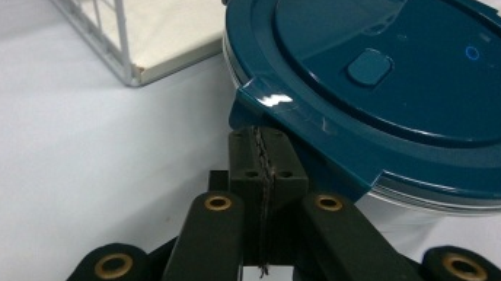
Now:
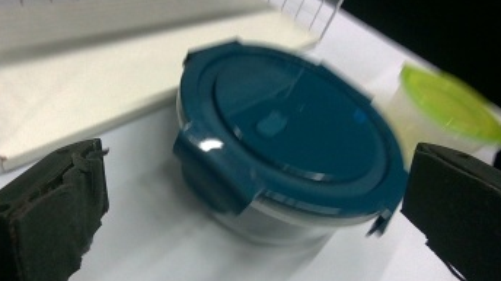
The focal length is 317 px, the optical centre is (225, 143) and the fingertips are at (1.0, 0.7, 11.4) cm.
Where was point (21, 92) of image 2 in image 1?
[143, 12]
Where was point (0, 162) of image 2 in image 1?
[138, 74]
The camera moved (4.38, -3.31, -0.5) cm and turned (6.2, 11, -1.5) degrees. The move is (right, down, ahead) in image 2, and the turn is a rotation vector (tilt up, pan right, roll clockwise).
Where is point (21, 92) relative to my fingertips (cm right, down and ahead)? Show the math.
In image 1: (143, 12)
Lens distortion: small
Corrected for the turn = (143, 12) rotated by (-6.2, -11, 1.5) degrees = (82, 40)
Shift in x = 82 − 21 = 61 px
Pixels from centre = 82 − 225 = -143 px
Depth = (focal length × move right − pixels from centre × move ahead) ÷ shift = (317 × 4.38 − (-143) × (-0.5)) ÷ 61 = (1388.46 − 71.5) ÷ 61 = 1316.96 ÷ 61 = 21.6 cm
Right of the camera ≈ -14.1 cm
Down from the camera ≈ -3.5 cm
Offset = (right, down, depth) − fingertips = (-14.1, -3.5, 21.6) − (1.0, 0.7, 11.4) = (-15.1, -4.2, 10.2) cm
Would the fingertips close on that exact spot? no
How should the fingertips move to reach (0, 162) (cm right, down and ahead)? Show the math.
In image 1: (138, 74)
Lens distortion: small
Corrected for the turn = (138, 74) rotated by (-6.2, -11, 1.5) degrees = (72, 102)
Shift in x = 72 − 0 = 72 px
Pixels from centre = 72 − 225 = -153 px
Depth = (focal length × move right − pixels from centre × move ahead) ÷ shift = (317 × 4.38 − (-153) × (-0.5)) ÷ 72 = (1388.46 − 76.5) ÷ 72 = 1311.96 ÷ 72 = 18.2 cm
Right of the camera ≈ -13.1 cm
Down from the camera ≈ 1.1 cm
Offset = (right, down, depth) − fingertips = (-13.1, 1.1, 18.2) − (1.0, 0.7, 11.4) = (-14.1, 0.4, 6.8) cm
Would the fingertips close on that exact spot? no
